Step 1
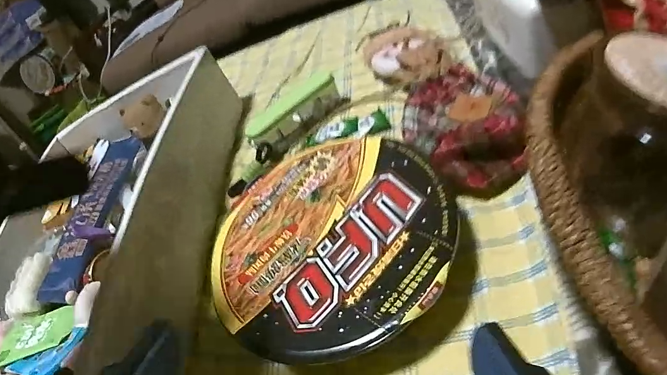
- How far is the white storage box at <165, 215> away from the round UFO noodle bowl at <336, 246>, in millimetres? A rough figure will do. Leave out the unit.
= 151
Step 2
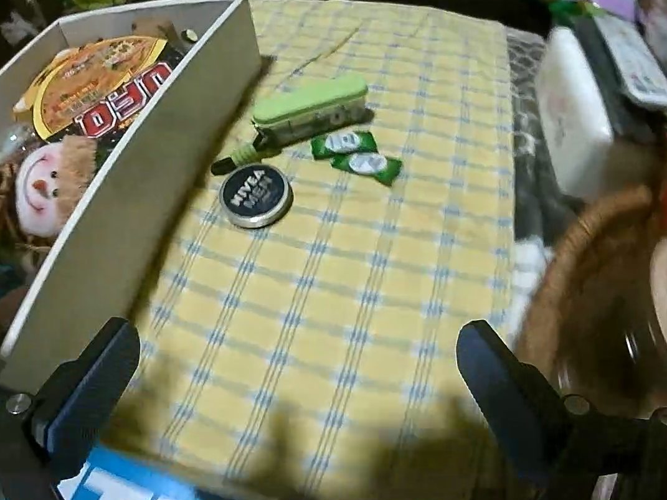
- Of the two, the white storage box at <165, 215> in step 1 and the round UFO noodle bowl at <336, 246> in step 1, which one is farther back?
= white storage box
